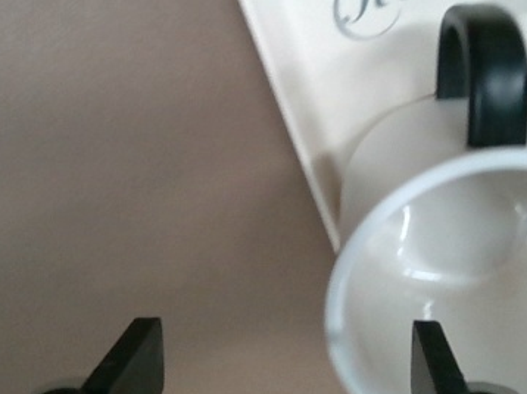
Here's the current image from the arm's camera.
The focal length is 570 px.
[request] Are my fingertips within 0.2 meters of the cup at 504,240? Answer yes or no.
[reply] yes
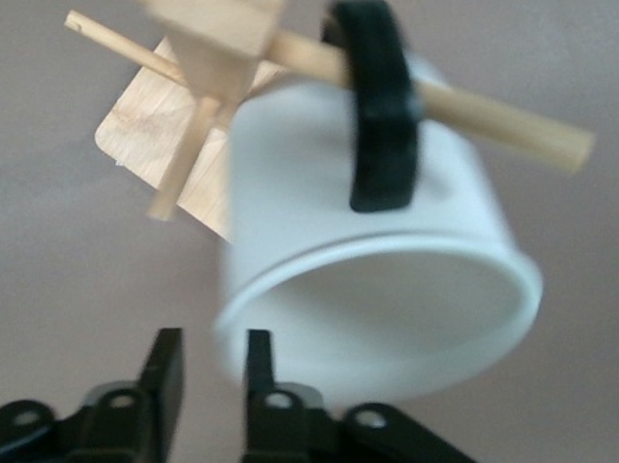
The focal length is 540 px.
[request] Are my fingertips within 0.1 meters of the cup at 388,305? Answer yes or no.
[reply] yes
